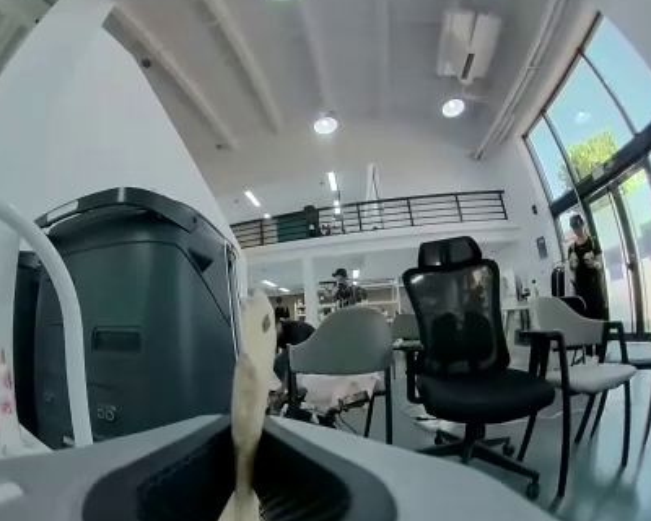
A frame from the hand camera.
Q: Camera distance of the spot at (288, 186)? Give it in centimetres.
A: 635.7
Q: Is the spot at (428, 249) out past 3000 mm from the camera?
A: No.
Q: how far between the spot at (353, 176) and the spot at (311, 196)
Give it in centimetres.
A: 114.8
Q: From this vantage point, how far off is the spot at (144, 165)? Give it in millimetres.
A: 1838
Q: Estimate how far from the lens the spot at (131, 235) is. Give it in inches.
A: 16.5
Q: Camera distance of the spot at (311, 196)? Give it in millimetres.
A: 6387
